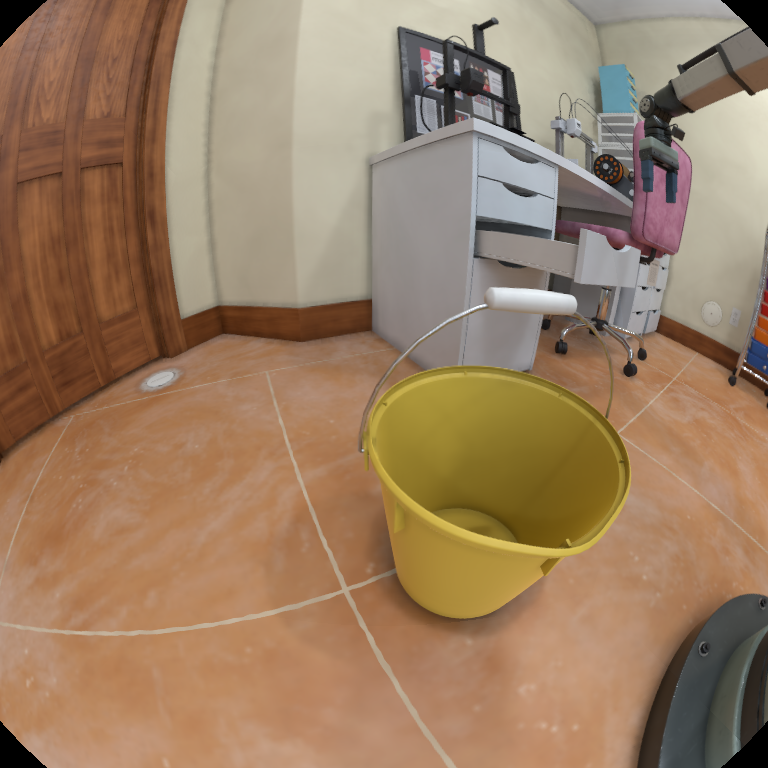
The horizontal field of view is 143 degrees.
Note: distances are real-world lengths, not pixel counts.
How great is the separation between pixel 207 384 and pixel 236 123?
105.8 centimetres

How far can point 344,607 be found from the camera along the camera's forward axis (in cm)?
34.7

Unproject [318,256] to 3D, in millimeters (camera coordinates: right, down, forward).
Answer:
(-249, -485, 1085)

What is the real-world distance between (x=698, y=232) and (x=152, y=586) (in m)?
2.925

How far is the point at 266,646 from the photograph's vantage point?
0.281 metres

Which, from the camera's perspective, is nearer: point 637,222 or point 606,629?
point 606,629

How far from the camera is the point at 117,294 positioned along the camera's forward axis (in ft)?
2.730

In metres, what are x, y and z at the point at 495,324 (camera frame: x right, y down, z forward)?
(0.315, -0.168, 0.822)

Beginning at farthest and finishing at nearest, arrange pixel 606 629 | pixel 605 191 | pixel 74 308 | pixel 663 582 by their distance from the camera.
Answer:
pixel 605 191 → pixel 74 308 → pixel 663 582 → pixel 606 629

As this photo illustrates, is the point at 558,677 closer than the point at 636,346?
Yes

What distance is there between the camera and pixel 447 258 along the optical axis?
2.476ft

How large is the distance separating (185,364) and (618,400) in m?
1.577

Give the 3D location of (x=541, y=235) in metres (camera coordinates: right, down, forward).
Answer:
(0.497, -0.468, 0.806)

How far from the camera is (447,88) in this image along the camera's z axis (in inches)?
27.28

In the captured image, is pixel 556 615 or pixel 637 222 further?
pixel 637 222

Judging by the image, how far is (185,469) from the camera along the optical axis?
0.561m

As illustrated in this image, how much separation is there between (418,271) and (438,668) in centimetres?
94.1

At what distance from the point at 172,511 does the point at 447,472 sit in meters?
0.518

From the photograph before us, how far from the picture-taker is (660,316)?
156.3cm

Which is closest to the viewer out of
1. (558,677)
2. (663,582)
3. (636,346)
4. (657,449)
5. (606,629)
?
(558,677)

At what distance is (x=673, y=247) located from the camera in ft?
2.480

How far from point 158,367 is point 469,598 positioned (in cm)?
128.1

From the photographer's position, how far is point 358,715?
0.208 m
